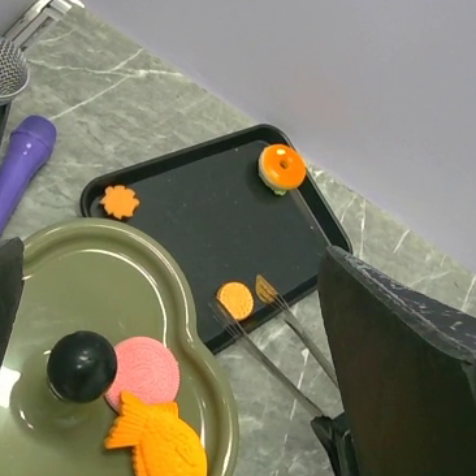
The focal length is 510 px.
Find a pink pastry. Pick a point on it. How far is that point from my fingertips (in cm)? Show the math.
Where the fingertips would meet: pixel (169, 253), depth ≈ 14.9 cm
Pink pastry: pixel (146, 370), depth ≈ 28.4 cm
Ahead = object depth − fingertip depth = 28.4 − 14.9 = 13.5 cm
Right of the fingertips ≈ -1.8 cm
Down from the fingertips ≈ 8.1 cm
Straight-line distance = √(ahead² + right² + down²) = √(13.5² + (-1.8)² + 8.1²) = 15.8 cm
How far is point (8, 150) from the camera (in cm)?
56.1
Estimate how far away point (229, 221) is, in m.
0.679
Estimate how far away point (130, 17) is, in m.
0.728
